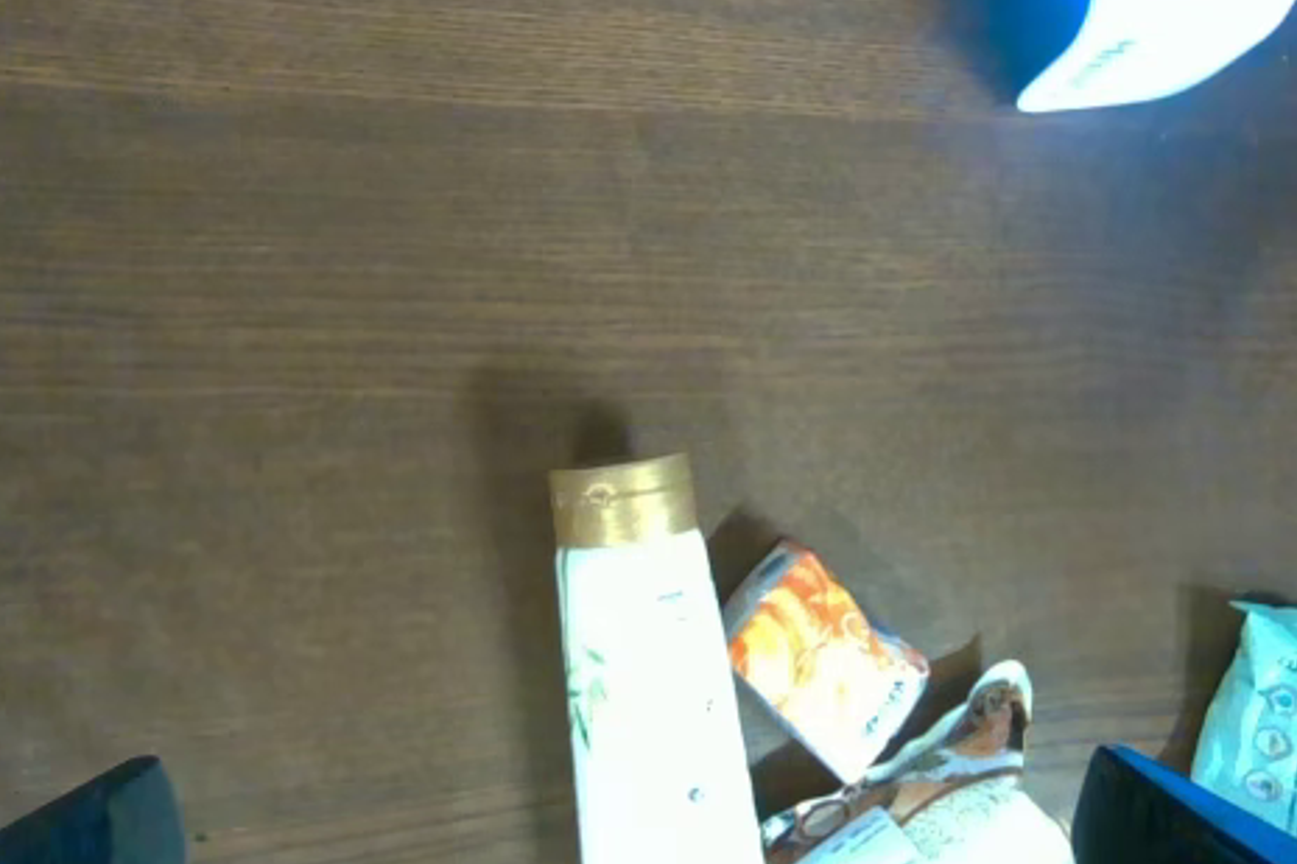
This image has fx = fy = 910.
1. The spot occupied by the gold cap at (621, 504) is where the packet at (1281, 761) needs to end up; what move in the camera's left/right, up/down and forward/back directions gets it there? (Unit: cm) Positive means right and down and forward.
(-27.3, -10.9, -8.5)
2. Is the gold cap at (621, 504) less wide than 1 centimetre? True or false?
False
